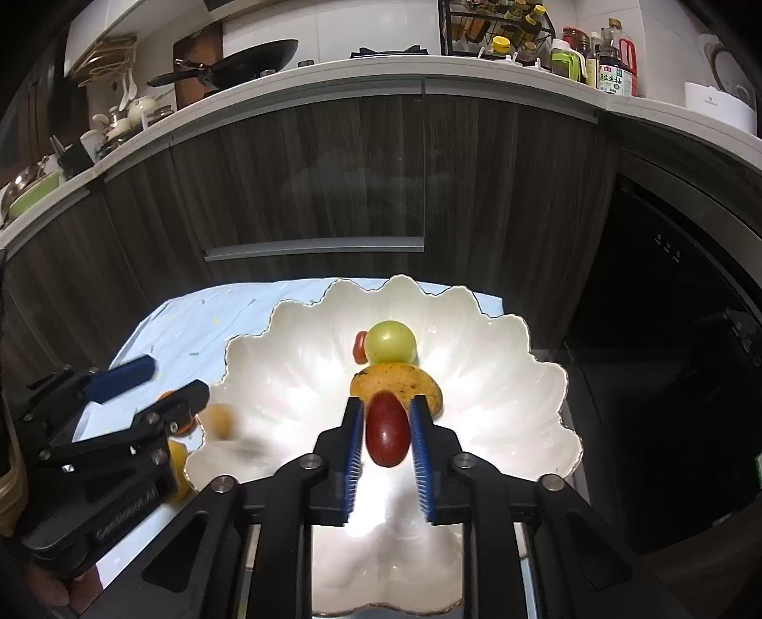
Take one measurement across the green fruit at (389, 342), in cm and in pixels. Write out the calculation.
Actual span ≈ 4.9 cm
Opposite edges: (363, 341), (416, 343)
Span in pixels = √((416 - 363)² + (343 - 341)²) = 53 px
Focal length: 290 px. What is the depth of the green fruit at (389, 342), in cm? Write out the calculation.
Depth = focal length · actual span / span in pixels = 290 · 4.9 / 53 = 26.8 cm
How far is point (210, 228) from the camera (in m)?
0.630
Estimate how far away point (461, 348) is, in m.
0.270
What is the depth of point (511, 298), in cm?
70.3
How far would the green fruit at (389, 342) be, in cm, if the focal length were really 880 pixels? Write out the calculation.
Depth = focal length · actual span / span in pixels = 880 · 4.9 / 53 = 81.4 cm
